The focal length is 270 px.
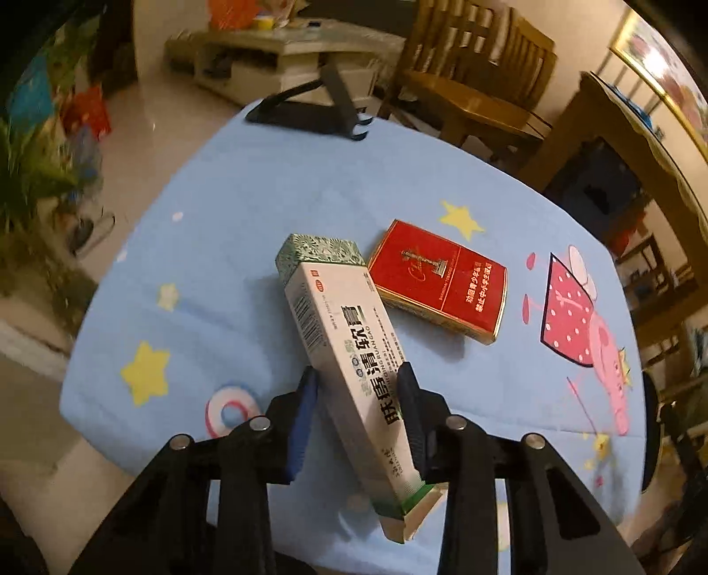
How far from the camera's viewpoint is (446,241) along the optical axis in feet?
0.572

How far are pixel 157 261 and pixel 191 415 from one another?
0.373 feet

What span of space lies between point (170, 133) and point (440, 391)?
1.530 m

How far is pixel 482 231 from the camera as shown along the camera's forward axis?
0.240 metres

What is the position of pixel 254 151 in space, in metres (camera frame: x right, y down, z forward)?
(-0.103, -0.156, 0.230)

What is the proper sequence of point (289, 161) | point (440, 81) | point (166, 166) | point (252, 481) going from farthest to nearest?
point (166, 166)
point (440, 81)
point (289, 161)
point (252, 481)

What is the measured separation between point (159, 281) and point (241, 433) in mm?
142

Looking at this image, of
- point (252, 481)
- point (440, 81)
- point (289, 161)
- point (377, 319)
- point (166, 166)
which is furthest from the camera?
point (166, 166)

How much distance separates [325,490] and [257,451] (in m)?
0.081

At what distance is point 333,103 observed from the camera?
0.232 m

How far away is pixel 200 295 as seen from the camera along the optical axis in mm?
156

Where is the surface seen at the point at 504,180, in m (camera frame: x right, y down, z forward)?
(0.204, -0.171, 0.303)

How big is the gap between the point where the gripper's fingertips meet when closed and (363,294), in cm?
4.1

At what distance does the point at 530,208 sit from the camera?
28.6 cm

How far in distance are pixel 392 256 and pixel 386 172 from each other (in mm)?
133

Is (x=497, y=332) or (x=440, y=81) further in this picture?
(x=440, y=81)

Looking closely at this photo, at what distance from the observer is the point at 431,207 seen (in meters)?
0.239

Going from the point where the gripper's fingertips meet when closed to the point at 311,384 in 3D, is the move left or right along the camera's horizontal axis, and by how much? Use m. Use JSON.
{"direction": "left", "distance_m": 0.018}

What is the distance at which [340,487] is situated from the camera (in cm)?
12.4

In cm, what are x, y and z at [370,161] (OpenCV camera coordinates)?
(1.5, -15.0, 25.4)

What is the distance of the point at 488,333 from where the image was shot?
15.7cm

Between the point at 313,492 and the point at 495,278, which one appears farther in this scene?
the point at 495,278

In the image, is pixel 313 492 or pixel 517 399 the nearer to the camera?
pixel 313 492

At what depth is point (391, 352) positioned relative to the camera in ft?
0.421

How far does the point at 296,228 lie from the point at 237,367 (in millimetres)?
109

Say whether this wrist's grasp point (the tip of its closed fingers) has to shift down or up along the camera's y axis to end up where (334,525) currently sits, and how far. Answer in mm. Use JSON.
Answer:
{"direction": "down", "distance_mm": 86}

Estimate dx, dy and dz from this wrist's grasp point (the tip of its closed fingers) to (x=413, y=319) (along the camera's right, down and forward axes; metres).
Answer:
(0.039, -0.026, 0.050)
